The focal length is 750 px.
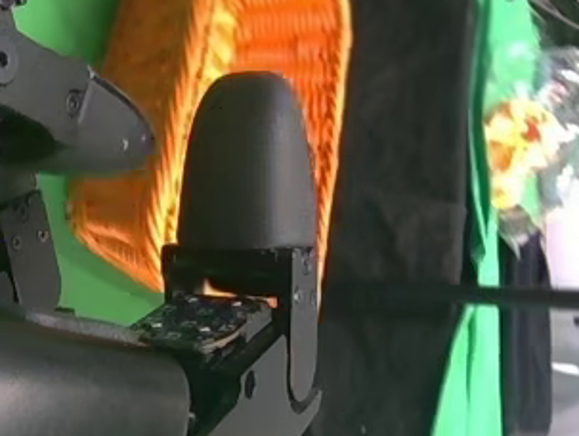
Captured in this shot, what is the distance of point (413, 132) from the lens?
1.032 m

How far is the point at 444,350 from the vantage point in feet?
3.054

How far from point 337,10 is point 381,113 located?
1.664 ft

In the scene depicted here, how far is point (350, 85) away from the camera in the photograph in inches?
42.84

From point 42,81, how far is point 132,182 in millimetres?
240

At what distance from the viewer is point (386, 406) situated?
929 mm

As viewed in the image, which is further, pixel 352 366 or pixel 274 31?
pixel 352 366

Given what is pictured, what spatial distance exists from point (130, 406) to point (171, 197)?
264mm

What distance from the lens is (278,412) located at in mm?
148

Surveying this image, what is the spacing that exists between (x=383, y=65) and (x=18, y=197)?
96.7 centimetres

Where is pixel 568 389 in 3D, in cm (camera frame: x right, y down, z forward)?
(60.0, 37.1, 170.1)

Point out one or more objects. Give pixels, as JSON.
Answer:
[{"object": "basket", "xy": [211, 67]}]

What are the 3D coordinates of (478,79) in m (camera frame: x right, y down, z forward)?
(0.260, -0.193, 1.065)

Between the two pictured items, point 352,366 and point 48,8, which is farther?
point 352,366

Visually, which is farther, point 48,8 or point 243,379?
point 48,8

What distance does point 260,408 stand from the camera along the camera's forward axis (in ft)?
0.460

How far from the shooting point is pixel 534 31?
3.992 ft

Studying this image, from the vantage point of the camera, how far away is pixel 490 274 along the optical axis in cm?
104.6
